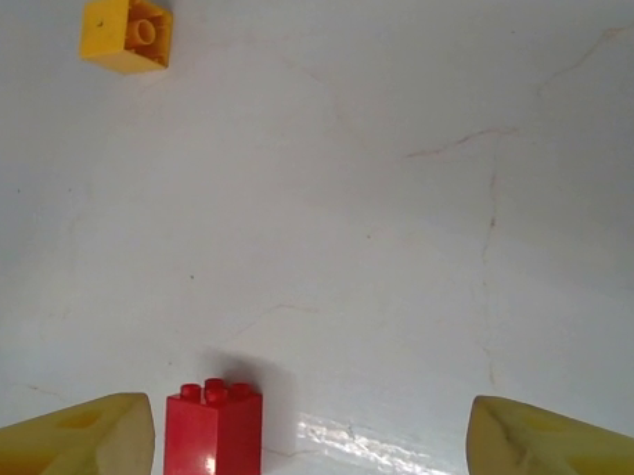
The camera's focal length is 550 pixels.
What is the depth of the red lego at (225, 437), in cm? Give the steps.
True span ≈ 4.3 cm
Opposite edges: (165, 436), (261, 439)
Span in pixels = √((261 − 165)² + (439 − 436)²) = 96 px
Distance from the camera = focal length × true span / span in pixels = 550 × 4.3 / 96 = 24.6 cm
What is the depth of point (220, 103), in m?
0.282
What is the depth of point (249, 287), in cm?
26.4
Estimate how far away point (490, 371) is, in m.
0.200
